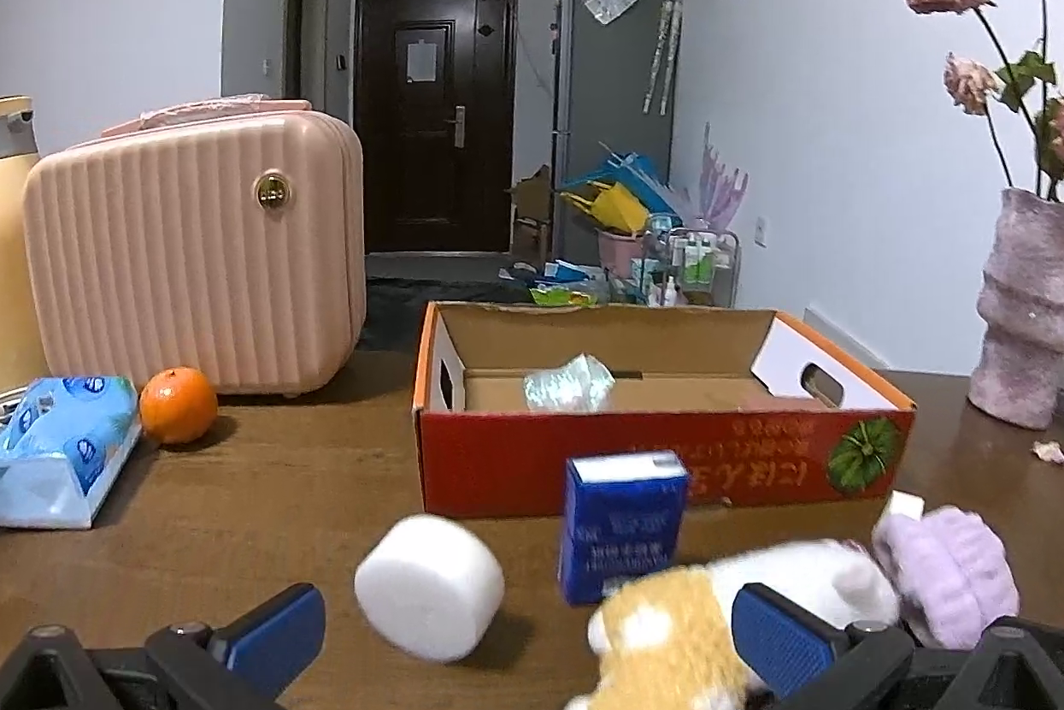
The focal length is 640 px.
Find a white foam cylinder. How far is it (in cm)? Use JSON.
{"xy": [431, 588], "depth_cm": 25.1}
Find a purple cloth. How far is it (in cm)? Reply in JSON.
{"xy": [943, 561], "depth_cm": 26.1}
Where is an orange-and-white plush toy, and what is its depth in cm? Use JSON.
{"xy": [673, 689], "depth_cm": 19.7}
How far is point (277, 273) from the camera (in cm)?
45.5
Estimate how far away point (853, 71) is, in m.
1.161
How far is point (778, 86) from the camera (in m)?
1.574
